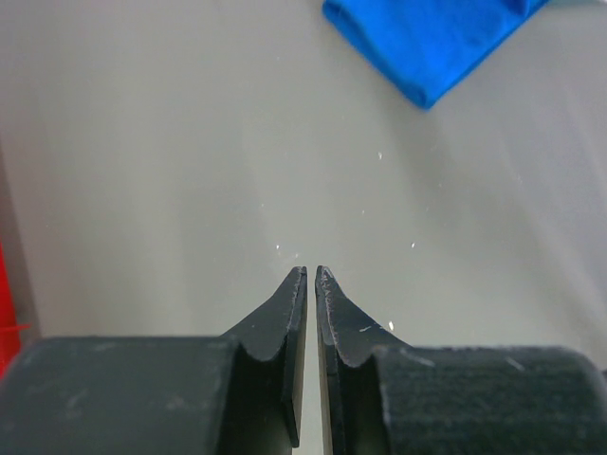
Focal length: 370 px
fingertips to the blue towel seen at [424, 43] under 71 centimetres? (yes/no)
Answer:
yes
